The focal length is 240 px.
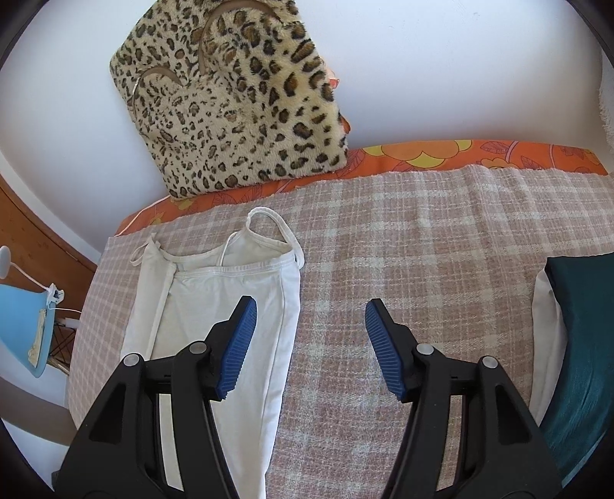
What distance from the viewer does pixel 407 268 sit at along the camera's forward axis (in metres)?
0.190

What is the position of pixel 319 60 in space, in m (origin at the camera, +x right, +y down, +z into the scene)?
(0.012, -0.209, 0.213)

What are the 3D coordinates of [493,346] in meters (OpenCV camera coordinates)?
(0.140, 0.079, 0.126)

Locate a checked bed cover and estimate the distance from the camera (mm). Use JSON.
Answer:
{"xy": [422, 246], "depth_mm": 195}

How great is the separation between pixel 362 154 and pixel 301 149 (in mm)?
85

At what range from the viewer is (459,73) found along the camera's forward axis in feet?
0.738

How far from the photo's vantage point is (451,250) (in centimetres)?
18.2

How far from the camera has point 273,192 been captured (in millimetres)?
321

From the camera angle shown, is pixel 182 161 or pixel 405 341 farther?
pixel 182 161

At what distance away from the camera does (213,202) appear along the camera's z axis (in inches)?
14.64

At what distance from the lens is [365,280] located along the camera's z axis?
19.7 cm

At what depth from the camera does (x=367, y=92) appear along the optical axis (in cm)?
29.3

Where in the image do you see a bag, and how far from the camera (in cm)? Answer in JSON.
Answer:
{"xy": [234, 100], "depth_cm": 27.1}

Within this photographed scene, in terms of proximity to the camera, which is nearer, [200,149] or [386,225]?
[386,225]

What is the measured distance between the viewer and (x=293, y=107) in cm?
24.7

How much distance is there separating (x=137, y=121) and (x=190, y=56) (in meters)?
0.180

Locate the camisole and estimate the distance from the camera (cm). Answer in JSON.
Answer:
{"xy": [215, 307], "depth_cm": 24.1}

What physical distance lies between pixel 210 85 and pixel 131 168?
0.431 meters

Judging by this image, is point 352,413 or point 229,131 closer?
point 352,413

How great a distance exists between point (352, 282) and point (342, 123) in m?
0.201
